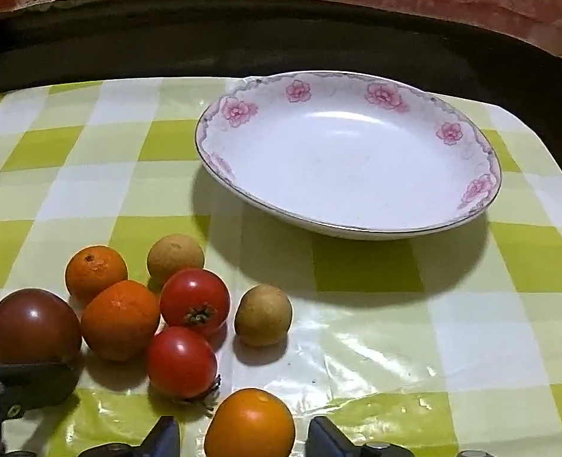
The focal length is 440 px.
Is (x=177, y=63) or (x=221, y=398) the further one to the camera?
(x=177, y=63)

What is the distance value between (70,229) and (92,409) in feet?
0.39

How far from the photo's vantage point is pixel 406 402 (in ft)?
0.54

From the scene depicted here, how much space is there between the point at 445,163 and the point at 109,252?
8.25 inches

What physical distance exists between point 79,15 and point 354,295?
1.185 ft

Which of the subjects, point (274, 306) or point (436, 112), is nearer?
point (274, 306)

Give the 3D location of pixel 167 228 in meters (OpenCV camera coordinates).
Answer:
(-0.062, -0.001, 0.237)

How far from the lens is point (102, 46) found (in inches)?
14.25

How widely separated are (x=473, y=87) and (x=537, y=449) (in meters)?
0.35

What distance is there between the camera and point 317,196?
0.25 meters

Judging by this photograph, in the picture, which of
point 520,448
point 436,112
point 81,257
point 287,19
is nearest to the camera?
point 520,448

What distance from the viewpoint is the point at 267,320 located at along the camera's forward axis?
0.17 m

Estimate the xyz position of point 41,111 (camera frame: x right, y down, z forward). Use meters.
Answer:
(-0.202, -0.112, 0.336)

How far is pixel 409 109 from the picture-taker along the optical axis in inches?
12.04

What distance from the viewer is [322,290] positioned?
0.21 m

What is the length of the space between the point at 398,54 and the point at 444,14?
0.06 m

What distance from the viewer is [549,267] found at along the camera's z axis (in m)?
0.23

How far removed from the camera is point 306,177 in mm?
262

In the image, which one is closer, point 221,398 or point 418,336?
point 221,398

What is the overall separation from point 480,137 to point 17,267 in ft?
0.95

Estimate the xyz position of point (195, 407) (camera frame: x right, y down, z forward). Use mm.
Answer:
(-34, 70, 160)

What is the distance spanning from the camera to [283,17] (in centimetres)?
36.4

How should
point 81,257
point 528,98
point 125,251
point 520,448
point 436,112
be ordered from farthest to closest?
point 528,98 → point 436,112 → point 125,251 → point 81,257 → point 520,448
